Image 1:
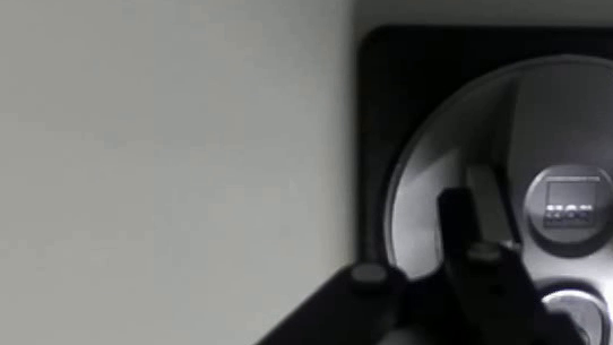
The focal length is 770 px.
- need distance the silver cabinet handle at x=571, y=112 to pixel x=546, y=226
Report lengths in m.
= 0.024
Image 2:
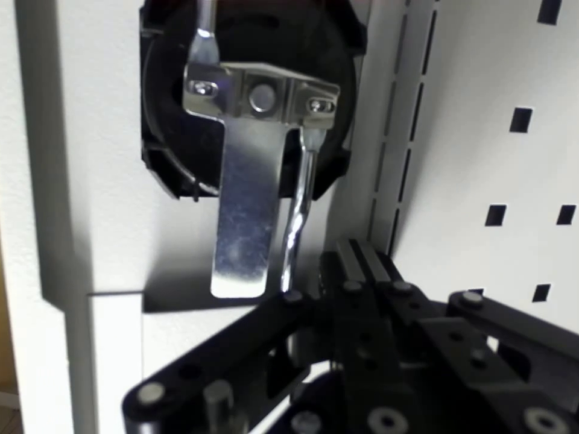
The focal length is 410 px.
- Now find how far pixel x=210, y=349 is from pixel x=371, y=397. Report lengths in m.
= 0.041
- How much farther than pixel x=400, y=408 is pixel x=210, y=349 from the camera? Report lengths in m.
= 0.024
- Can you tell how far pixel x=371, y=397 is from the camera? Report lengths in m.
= 0.078
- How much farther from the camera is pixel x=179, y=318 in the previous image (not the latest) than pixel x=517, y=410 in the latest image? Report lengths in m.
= 0.108
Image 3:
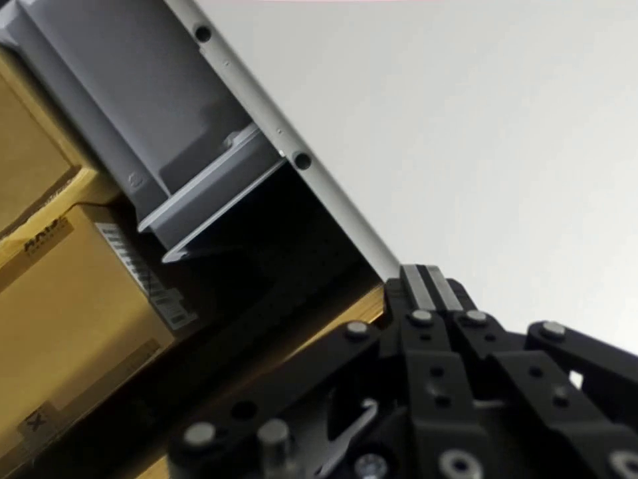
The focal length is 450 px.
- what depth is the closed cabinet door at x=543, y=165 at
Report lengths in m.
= 0.389
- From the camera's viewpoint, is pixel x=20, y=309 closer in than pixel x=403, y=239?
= Nope.
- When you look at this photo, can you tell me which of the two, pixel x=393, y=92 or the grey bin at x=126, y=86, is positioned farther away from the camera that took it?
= grey bin at x=126, y=86
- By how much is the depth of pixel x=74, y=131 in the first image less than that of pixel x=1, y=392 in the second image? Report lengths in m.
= 1.480
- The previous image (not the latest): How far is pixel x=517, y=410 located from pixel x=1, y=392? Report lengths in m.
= 2.110
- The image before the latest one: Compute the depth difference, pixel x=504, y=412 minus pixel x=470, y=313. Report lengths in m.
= -0.044
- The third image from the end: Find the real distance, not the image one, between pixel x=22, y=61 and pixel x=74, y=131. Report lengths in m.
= 0.017
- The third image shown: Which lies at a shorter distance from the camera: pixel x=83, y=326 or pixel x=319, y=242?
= pixel x=83, y=326
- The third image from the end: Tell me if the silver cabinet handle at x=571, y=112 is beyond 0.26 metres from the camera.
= Nope.
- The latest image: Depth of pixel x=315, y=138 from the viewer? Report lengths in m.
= 0.411
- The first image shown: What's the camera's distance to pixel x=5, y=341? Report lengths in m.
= 0.189
